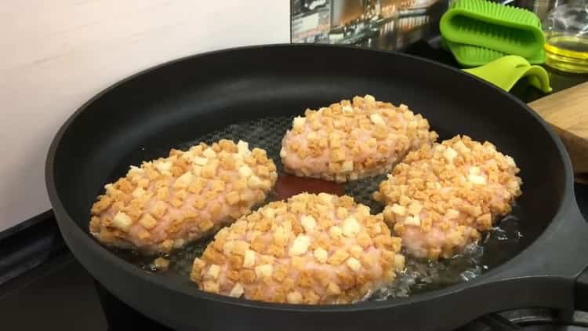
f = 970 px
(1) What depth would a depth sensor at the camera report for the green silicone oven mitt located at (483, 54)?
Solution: The camera is 79.7cm from the green silicone oven mitt located at (483, 54).
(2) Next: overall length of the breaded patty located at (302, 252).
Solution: Estimated 11.7cm.
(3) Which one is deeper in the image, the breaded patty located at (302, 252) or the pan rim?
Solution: My answer is the breaded patty.
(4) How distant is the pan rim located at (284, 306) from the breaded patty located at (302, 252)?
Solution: Looks like 7.9cm.
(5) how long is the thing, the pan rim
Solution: I make the pan rim about 26.2cm.
